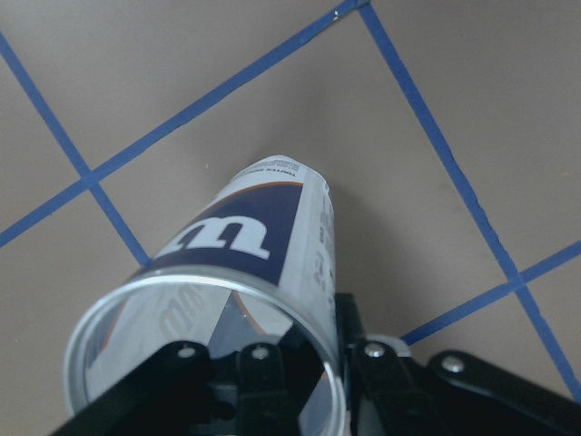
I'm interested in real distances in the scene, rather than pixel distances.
how far away is the spot at (x=134, y=42) from the spot at (x=559, y=238)
Tell me briefly.
The distance is about 13.6 inches.
Estimate the distance that separates the spot at (x=391, y=312) and the spot at (x=106, y=259). Tell me briefly.
Approximately 9.0 inches.
How far back from the lens is the spot at (x=354, y=244)? Tell me briefly.
12.8 inches, roughly.
Depth of the spot at (x=559, y=238) from the viewer? Tell me briefly.
Depth: 12.4 inches.
Quick one: depth of the spot at (x=106, y=259)? Tell me briefly.
The camera is 13.3 inches from the spot at (x=106, y=259).
Give me the range from the camera to the spot at (x=546, y=171). Tell me briefly.
Approximately 12.1 inches.
Can you tell how far the spot at (x=522, y=284) is from the camera? Tell me briefly.
I'd estimate 12.7 inches.
